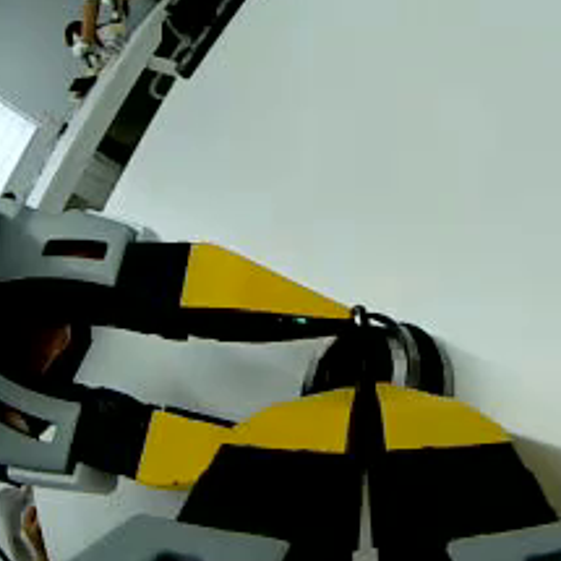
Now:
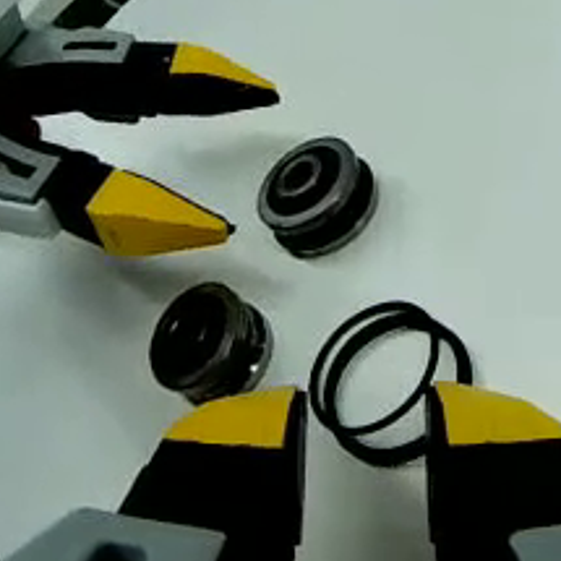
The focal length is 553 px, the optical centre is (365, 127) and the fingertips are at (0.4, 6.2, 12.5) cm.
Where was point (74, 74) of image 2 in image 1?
[63, 291]
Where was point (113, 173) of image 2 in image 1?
[155, 415]
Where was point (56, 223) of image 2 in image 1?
[108, 479]
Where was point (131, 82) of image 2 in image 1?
[137, 308]
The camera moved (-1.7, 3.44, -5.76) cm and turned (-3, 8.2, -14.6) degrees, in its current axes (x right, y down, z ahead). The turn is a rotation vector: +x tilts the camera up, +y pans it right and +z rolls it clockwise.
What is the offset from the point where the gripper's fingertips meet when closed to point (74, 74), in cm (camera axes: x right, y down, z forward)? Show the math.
Same point in image 1: (63, 291)
Lens distortion: too large to triangulate
Depth ≈ 21.1 cm
Right of the camera ≈ -12.4 cm
Down from the camera ≈ -2.3 cm
From the fingertips = (right, down, depth) − fingertips = (-12.4, -2.3, 21.1) − (0.4, 6.2, 12.5) = (-12.8, -8.5, 8.6) cm
Between the fingers? no
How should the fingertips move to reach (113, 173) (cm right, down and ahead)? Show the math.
Same point in image 1: (155, 415)
Lens distortion: too large to triangulate
Depth ≈ 18.1 cm
Right of the camera ≈ -8.9 cm
Down from the camera ≈ 1.6 cm
From the fingertips = (right, down, depth) − fingertips = (-8.9, 1.6, 18.1) − (0.4, 6.2, 12.5) = (-9.3, -4.6, 5.6) cm
Between the fingers? no
